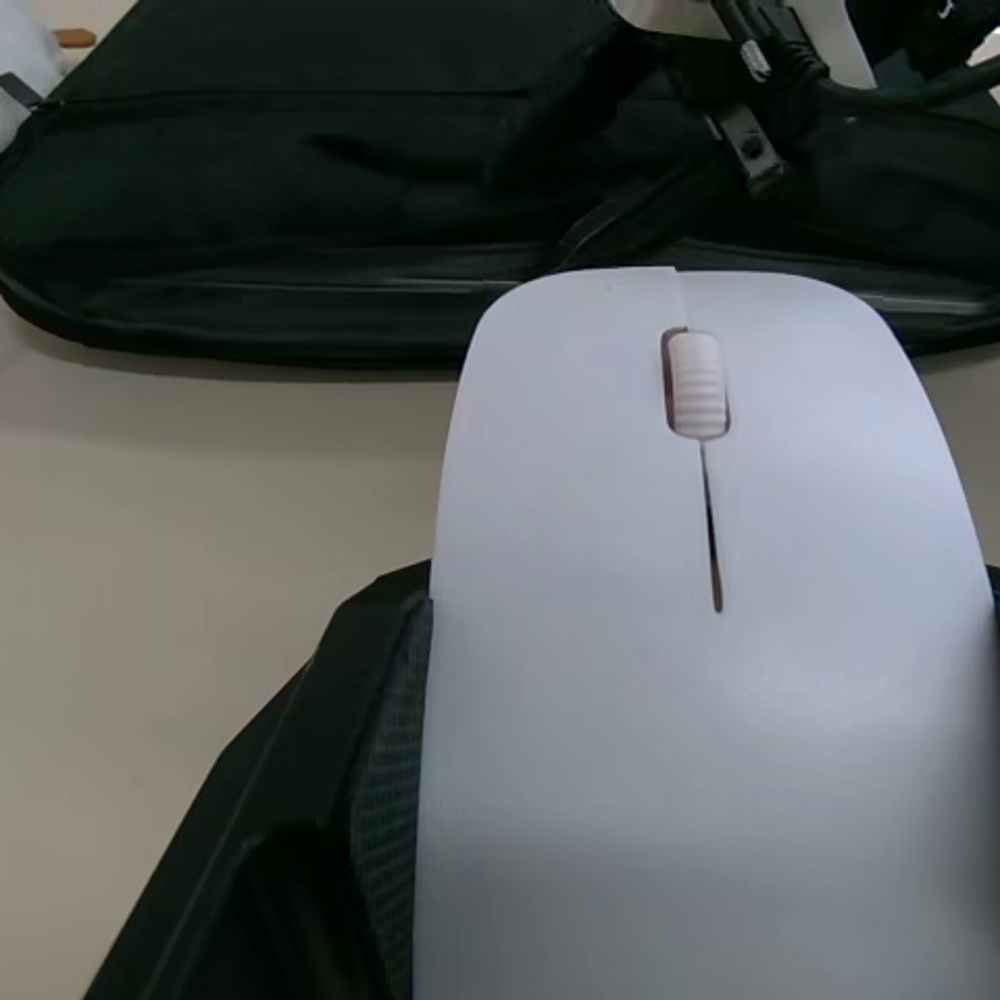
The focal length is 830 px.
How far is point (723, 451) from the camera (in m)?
0.09
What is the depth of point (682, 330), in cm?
9.7
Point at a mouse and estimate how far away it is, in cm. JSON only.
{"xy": [721, 765], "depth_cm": 7.1}
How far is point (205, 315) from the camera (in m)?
0.25
